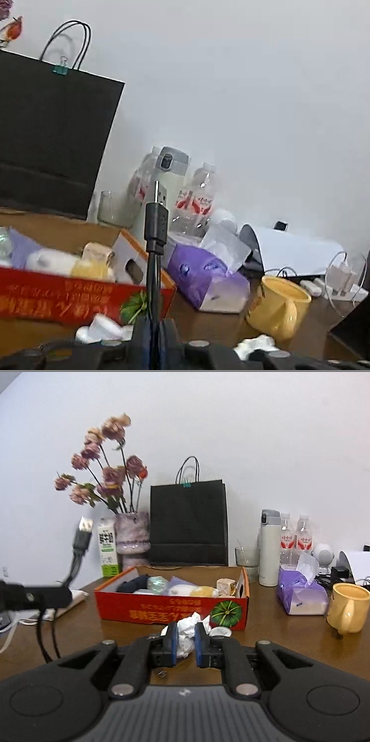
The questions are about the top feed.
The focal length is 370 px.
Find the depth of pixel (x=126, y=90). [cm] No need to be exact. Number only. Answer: 76
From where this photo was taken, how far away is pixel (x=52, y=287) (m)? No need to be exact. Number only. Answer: 0.37
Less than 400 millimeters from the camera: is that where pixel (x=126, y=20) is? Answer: No.
